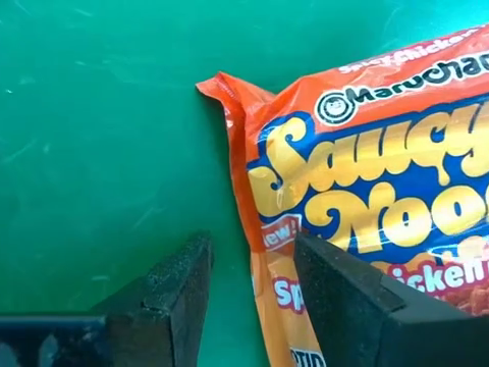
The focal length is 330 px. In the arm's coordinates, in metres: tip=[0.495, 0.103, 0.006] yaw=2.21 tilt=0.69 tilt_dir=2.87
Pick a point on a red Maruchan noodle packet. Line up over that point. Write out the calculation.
Red Maruchan noodle packet: pixel (389, 162)
Spot straight below the gripper: (254, 244)
Offset right in the picture ≈ 0.028 m
Offset up in the picture ≈ 0.026 m
Picture right, in the arm's axes = (cos(yaw), sin(yaw)) = (cos(2.21), sin(2.21)) = (-0.597, 0.803)
Picture up, in the arm's axes = (-sin(yaw), cos(yaw)) = (-0.803, -0.597)
Move = offset right × picture right + offset up × picture up = 0.028 × (-0.597, 0.803) + 0.026 × (-0.803, -0.597) = (-0.038, 0.007) m
Target = tip + move = (0.495, 0.103) + (-0.038, 0.007) = (0.457, 0.110) m
Length of the move = √((-0.038)² + 0.007²) = 0.039 m
Lined up already (within 0.02 m)? 0.039 ≥ 0.02, so no
